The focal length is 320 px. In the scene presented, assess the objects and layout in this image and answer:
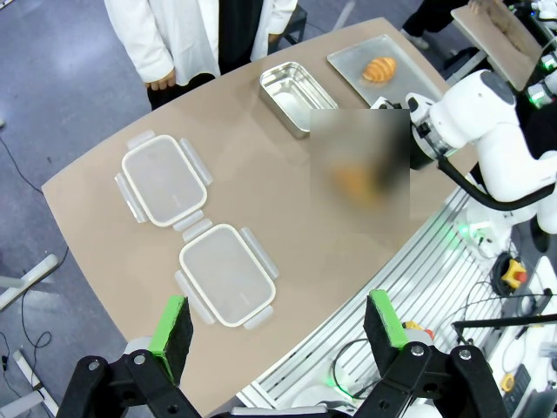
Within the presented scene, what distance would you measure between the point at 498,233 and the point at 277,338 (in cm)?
78.5

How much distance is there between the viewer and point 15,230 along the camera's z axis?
128.3cm

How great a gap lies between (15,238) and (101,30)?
1.493 m

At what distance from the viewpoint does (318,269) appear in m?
0.652

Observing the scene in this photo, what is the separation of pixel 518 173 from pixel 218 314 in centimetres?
60.5

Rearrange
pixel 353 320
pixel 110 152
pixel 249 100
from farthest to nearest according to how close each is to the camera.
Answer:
pixel 353 320
pixel 249 100
pixel 110 152

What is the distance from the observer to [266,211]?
66.1cm

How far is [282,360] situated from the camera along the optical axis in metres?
0.718

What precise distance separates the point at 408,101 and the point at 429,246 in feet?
1.753

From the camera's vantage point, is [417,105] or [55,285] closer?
[417,105]

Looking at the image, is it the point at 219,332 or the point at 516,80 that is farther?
the point at 516,80

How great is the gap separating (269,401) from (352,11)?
108.64 inches

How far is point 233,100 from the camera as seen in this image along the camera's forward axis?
2.342 ft

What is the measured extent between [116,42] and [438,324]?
2332 millimetres

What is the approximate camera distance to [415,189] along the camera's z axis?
77.0cm

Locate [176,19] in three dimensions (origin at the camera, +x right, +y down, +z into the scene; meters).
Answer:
(-0.237, -0.451, 0.611)

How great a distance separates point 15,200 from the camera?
1.318m

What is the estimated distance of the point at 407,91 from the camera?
86.3 centimetres

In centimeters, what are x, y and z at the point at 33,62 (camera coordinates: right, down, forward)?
(-169.9, -105.1, 152.7)

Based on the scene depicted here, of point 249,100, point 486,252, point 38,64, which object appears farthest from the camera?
point 38,64

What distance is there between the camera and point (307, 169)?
0.710 m

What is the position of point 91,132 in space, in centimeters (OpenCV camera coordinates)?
(-105.0, -45.5, 152.5)
